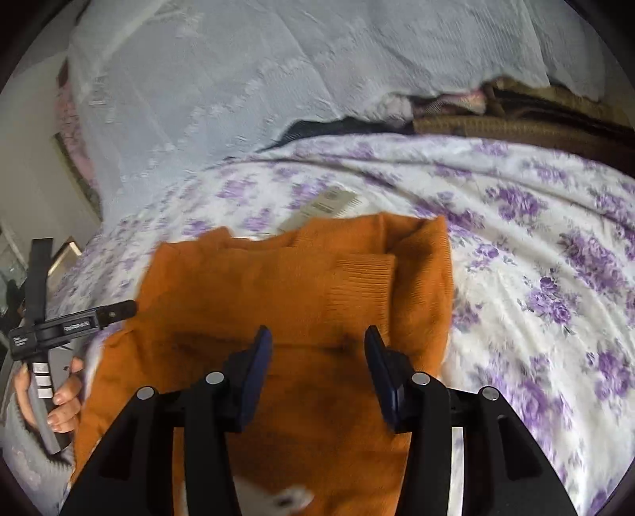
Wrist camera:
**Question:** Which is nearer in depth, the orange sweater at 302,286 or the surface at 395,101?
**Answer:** the orange sweater at 302,286

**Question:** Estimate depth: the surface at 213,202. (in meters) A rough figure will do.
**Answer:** 0.36 m

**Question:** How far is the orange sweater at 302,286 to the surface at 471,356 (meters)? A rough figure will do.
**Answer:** 0.12 m

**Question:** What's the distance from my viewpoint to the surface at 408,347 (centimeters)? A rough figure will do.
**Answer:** 12 cm

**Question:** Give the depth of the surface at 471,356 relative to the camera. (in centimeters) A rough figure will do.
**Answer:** 11 cm

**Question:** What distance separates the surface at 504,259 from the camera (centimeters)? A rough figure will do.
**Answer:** 15 cm

